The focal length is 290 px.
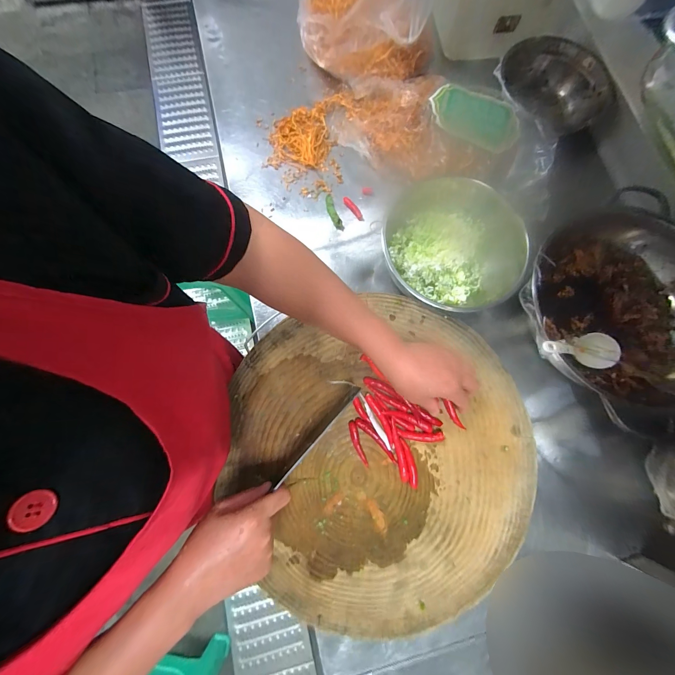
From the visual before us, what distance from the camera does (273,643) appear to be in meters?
1.102

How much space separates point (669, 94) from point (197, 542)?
576 mm

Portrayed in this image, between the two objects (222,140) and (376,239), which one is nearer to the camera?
(376,239)

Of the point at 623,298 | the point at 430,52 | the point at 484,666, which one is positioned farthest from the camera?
the point at 430,52

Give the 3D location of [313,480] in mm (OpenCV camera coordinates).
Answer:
(-34, 205, 415)

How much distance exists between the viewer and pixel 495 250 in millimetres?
547

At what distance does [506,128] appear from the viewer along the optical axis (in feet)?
1.790

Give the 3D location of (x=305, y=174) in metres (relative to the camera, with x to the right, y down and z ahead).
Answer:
(-0.066, -0.341, 0.603)

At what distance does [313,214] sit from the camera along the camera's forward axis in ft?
1.931

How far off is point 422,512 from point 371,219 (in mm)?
518

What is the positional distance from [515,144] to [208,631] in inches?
70.22

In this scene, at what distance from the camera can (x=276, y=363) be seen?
0.442 metres

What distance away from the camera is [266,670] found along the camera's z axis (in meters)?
1.082

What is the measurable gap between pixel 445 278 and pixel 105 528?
0.540m

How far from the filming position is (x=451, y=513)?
0.406 metres

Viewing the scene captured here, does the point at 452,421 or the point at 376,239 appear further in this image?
the point at 376,239

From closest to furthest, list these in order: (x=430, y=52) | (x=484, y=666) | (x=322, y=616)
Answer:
(x=322, y=616), (x=484, y=666), (x=430, y=52)

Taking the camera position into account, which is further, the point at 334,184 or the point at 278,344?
the point at 334,184

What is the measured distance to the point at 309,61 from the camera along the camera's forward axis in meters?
0.653

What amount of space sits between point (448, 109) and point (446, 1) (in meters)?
0.205

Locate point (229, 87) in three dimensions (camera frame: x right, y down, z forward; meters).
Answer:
(-0.250, -0.580, 0.668)

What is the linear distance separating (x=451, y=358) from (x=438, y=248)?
0.230m

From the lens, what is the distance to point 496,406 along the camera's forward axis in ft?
1.432
